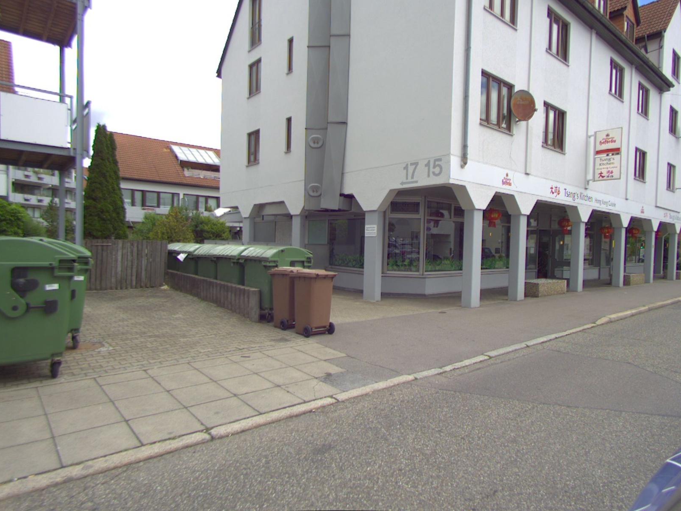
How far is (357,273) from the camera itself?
14251 millimetres

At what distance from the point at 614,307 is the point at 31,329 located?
39.6 feet

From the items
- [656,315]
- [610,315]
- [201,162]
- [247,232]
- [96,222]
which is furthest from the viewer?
[201,162]

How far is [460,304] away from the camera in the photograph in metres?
11.0

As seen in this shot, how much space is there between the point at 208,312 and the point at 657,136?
2164 cm

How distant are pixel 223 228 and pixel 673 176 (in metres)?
28.0

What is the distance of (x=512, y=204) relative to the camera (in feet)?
39.8

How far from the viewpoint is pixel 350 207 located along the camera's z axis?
13033 millimetres

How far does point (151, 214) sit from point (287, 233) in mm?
15396

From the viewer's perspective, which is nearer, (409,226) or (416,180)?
(416,180)

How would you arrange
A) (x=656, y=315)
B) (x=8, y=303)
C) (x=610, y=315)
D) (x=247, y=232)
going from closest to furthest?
1. (x=8, y=303)
2. (x=610, y=315)
3. (x=656, y=315)
4. (x=247, y=232)

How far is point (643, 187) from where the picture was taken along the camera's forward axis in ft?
61.2

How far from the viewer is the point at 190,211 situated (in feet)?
101

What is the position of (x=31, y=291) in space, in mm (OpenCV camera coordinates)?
(-3098, 348, 4240)

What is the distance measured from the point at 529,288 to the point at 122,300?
37.8ft

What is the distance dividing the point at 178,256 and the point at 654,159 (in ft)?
69.0

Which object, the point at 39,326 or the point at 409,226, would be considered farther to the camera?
the point at 409,226

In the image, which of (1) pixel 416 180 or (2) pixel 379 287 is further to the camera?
(2) pixel 379 287

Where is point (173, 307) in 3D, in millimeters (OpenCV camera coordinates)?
(-3500, 1044, 8883)

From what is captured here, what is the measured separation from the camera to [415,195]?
13.4 m

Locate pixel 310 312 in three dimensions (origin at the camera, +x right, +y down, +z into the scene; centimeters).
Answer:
(-50, 90, 695)

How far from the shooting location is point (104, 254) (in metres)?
10.9

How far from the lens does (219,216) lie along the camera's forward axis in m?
35.3
